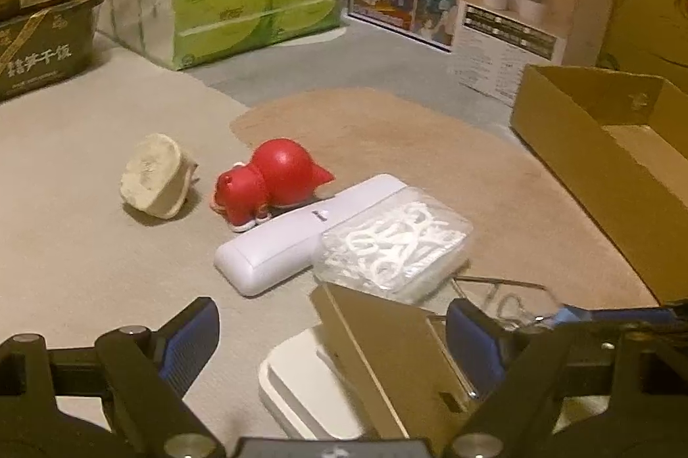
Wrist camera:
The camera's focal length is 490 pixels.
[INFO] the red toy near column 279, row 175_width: 3.6 cm
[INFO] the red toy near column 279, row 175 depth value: 29.7 cm
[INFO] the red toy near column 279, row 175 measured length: 6.5 cm
